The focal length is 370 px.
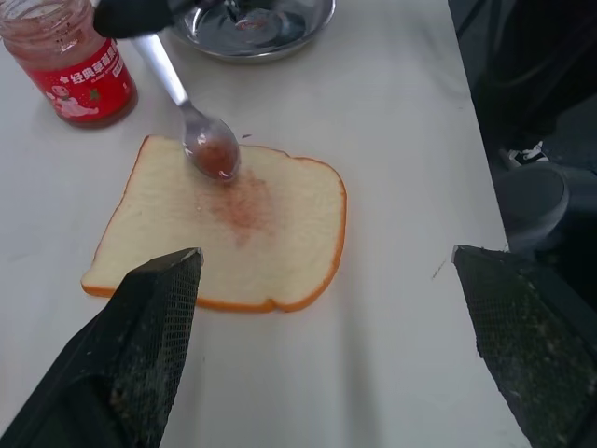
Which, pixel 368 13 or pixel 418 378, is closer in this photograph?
pixel 418 378

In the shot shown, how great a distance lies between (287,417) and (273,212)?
10.7cm

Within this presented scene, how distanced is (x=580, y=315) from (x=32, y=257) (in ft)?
0.85

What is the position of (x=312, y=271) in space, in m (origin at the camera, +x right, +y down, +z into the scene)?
(0.008, 0.023, 0.198)

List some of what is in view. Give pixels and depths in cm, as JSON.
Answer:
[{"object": "bread slice", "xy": [219, 228], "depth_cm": 21.2}, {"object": "jam-smeared spoon", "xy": [201, 141], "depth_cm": 20.5}]

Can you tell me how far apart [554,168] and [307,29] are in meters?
0.26

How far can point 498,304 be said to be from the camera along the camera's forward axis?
3.14 inches

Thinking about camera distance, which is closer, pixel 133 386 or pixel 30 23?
pixel 133 386

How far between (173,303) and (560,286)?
7.6 cm

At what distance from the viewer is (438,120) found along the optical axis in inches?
10.39

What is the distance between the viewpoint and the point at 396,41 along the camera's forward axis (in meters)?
0.31

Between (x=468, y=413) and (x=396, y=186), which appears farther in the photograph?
(x=396, y=186)

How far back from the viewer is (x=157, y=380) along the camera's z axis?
7.0 centimetres

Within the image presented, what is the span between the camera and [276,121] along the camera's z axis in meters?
0.27

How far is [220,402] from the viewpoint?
178 mm

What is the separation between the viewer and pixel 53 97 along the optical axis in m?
0.24

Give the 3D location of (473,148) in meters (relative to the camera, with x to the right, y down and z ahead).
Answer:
(0.120, -0.053, 0.251)

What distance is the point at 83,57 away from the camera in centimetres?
22.4
